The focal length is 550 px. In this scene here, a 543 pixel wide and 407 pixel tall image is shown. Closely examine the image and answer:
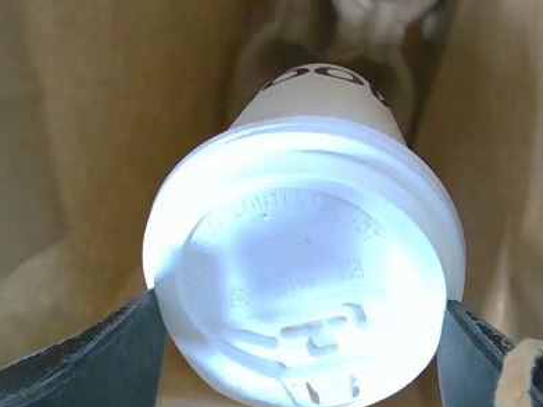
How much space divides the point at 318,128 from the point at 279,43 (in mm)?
166

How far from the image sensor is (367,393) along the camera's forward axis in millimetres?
146

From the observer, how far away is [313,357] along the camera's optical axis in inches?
5.64

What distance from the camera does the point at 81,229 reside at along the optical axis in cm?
16.9

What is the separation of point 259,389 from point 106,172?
0.273ft

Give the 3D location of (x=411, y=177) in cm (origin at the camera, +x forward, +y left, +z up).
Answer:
(12.6, -3.3, 0.6)

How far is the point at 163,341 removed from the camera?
139 mm

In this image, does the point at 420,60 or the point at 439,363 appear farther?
the point at 420,60

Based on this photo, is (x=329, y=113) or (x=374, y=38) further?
(x=374, y=38)

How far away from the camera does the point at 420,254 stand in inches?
5.02

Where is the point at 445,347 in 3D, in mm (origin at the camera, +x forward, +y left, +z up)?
(131, -44, -36)

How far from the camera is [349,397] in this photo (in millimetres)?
148

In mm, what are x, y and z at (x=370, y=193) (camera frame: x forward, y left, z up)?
(123, -23, 2)

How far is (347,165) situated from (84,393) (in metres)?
0.071

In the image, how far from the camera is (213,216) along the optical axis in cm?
13.1

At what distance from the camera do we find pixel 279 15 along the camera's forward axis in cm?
27.5

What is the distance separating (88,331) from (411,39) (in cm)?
22.6

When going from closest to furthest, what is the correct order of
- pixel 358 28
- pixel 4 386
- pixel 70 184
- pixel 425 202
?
1. pixel 4 386
2. pixel 425 202
3. pixel 70 184
4. pixel 358 28

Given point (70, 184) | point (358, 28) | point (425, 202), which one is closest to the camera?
point (425, 202)

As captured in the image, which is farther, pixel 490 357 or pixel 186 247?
pixel 186 247

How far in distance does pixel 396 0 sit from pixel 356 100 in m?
0.125

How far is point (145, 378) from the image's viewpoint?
0.406 ft

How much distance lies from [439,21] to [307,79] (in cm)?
10.8
